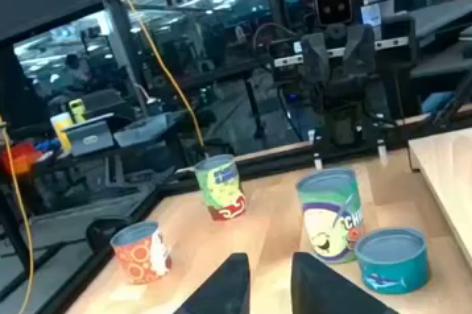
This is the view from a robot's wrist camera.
Looking at the small teal can at x=392, y=248, how wide is it in mm? A rough figure will do.
~58 mm.
how far away is the small teal can at x=392, y=248 from the camera in this shot
Measure in mm. A rough figure will do.
~400 mm.
